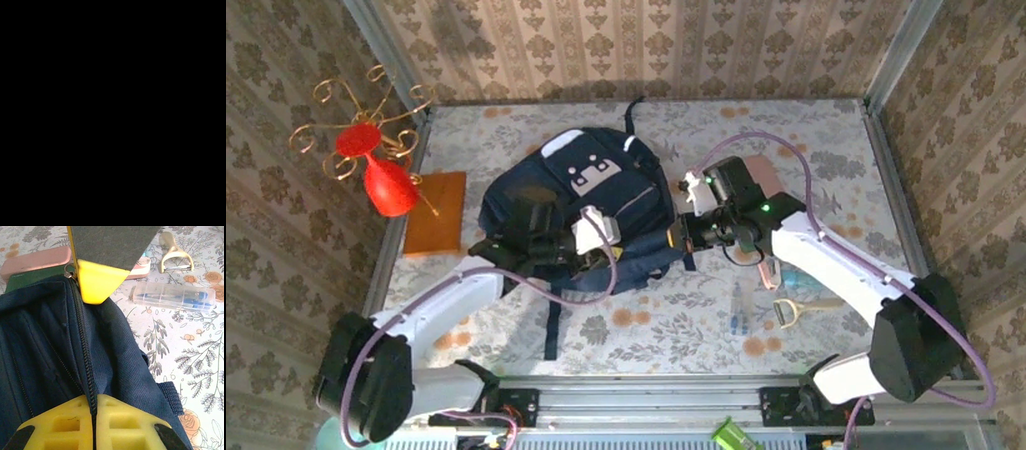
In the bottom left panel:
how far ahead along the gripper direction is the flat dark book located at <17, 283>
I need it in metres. 0.316 m.
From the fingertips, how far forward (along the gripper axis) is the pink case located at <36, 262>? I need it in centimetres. 35.7 cm.
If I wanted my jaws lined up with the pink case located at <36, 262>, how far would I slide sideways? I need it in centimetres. 12.3 cm to the left.
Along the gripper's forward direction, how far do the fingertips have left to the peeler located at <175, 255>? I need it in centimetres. 31.5 cm.
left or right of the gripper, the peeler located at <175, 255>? Right.
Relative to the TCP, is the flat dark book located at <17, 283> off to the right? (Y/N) N.
